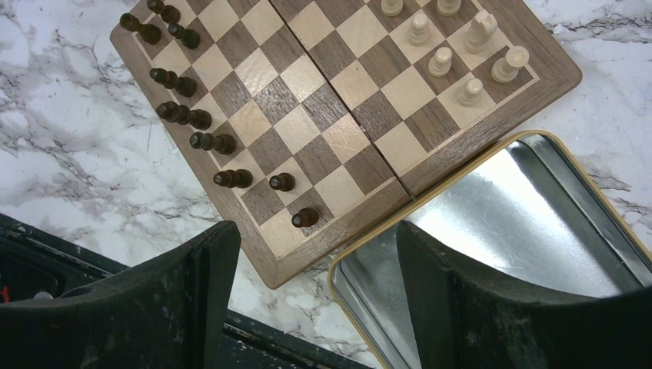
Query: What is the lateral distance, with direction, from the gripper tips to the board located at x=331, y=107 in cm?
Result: right: 0.9 cm
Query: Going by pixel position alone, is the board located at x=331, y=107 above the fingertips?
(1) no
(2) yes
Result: 2
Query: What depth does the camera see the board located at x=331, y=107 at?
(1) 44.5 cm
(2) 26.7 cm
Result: 2
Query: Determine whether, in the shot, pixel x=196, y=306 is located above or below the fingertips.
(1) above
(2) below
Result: 2
